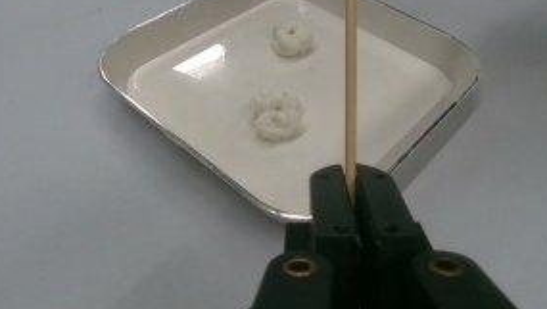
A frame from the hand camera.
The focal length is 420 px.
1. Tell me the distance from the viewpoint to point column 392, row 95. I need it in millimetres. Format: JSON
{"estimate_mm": 218}
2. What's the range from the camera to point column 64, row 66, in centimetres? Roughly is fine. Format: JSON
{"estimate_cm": 23}
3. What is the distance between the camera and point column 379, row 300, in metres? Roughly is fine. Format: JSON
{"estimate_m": 0.07}
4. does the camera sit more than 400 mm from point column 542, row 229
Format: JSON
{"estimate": false}
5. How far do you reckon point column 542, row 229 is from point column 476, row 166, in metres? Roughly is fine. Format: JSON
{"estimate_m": 0.04}
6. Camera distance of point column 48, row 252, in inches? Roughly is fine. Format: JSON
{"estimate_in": 6}
